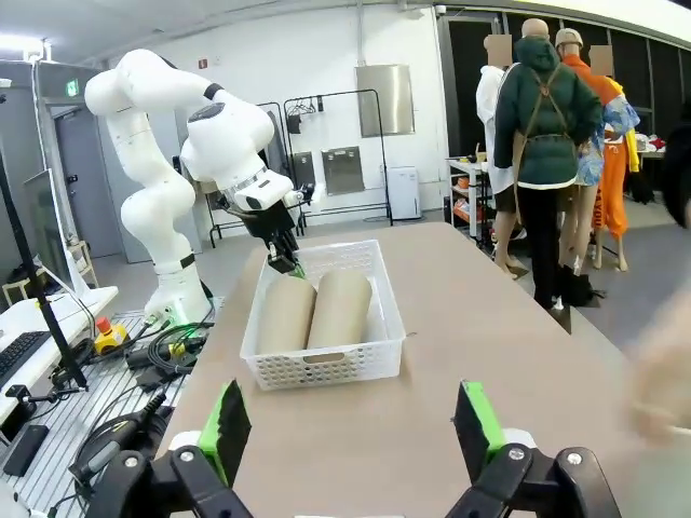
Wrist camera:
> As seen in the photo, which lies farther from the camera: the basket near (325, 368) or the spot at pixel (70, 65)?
The more distant is the spot at pixel (70, 65).
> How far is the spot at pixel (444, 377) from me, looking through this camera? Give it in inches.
Approximately 20 inches.
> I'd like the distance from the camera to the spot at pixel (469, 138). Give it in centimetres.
It's about 398 centimetres away.
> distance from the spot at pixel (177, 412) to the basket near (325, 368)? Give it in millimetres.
It's about 221 millimetres.
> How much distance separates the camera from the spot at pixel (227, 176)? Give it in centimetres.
58 centimetres from the camera.
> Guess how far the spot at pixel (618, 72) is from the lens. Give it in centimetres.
It's roughly 355 centimetres from the lens.
